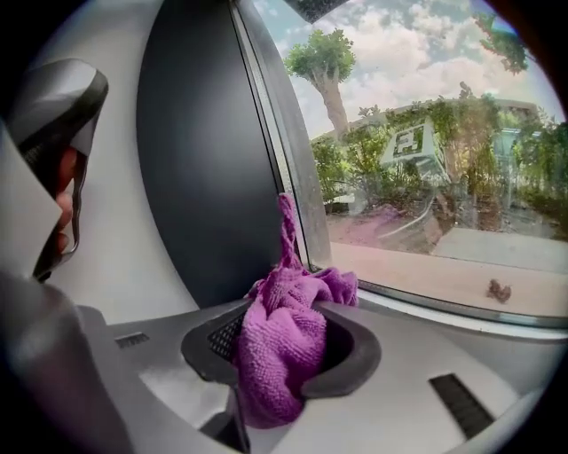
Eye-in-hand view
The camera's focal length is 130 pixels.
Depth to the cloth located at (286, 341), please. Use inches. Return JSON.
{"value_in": 2.3}
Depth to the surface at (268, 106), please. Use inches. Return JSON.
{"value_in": 4.6}
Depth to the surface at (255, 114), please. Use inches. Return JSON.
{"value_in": 4.4}
